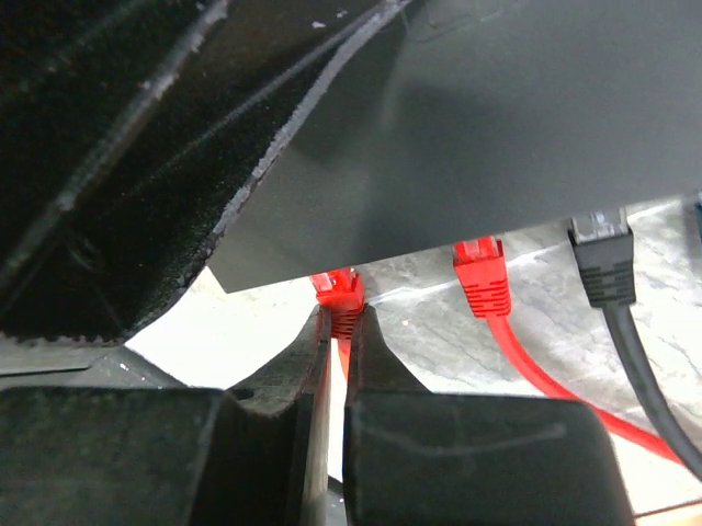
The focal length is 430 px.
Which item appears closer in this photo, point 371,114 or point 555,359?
point 371,114

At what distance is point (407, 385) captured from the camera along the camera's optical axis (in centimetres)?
7.9

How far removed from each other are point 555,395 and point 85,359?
0.137m

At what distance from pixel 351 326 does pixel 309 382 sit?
38 millimetres

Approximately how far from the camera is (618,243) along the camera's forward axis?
110mm

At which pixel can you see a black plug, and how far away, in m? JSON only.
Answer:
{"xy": [600, 253], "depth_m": 0.113}

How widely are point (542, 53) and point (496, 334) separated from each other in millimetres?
85

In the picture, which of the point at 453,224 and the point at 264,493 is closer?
the point at 264,493

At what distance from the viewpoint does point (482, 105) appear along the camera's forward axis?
87 mm

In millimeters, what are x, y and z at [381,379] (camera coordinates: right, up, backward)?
(4, -23, -82)

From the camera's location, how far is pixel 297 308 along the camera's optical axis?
162mm

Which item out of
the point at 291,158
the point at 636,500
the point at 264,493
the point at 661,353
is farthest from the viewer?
the point at 636,500

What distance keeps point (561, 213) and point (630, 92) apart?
0.088ft

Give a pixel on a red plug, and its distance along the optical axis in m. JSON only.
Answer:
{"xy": [340, 290], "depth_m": 0.133}

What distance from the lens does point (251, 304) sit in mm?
166

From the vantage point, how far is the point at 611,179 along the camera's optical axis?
0.088 metres

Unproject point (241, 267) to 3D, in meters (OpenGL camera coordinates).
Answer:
(-0.033, -0.002, -0.121)

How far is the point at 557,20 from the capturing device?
0.075 m

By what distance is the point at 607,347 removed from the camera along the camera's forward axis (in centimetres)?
14.0
